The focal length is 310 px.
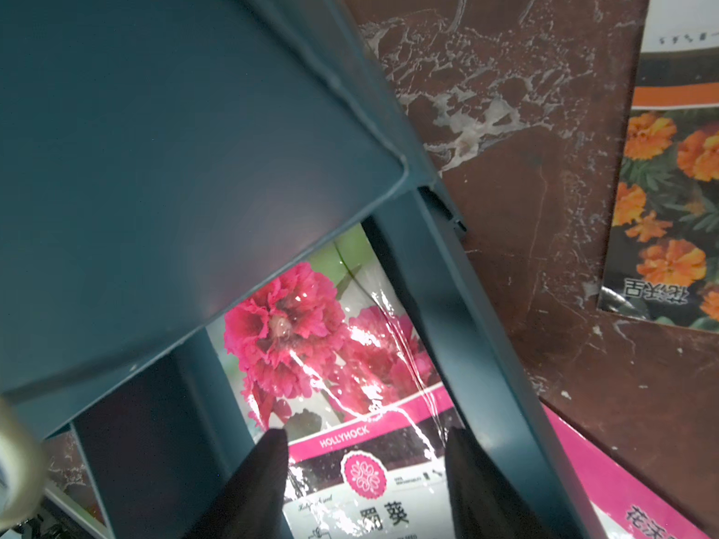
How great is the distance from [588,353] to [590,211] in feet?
0.253

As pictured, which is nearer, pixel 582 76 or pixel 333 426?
pixel 333 426

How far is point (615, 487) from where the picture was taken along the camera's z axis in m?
0.175

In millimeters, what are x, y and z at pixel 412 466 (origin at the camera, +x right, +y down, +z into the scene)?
(24, 84, 143)

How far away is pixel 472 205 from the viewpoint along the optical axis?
0.665ft

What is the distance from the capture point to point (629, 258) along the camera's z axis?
167 mm

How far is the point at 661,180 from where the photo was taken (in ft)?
0.530

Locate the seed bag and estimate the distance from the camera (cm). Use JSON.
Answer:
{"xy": [336, 359], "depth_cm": 15.1}

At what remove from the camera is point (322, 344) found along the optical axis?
0.504ft

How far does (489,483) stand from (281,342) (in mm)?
116

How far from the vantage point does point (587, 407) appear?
181 mm

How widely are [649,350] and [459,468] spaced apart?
0.157m

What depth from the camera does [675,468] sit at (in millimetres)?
165

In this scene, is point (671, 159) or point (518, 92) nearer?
point (671, 159)

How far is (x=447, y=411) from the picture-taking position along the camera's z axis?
0.135 metres

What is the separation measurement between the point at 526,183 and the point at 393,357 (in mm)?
133

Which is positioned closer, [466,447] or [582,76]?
[466,447]

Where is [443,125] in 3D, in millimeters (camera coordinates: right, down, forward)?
(57, -91, 208)
